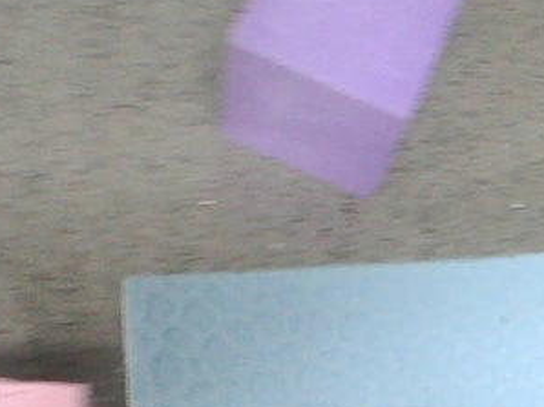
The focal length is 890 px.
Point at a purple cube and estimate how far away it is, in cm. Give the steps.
Pixel: (334, 46)
Edge pixels: (245, 9), (424, 89)
Apparent size = sqrt((424 - 245)^2 + (89 - 9)^2) = 196 px
Actual size: about 5.9 cm
Distance = focal length * actual size / apparent size = 890 * 5.9 / 196 = 26.8 cm
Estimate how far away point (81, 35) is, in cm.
32.0
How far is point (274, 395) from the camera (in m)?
0.10
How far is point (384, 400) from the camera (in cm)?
10.0
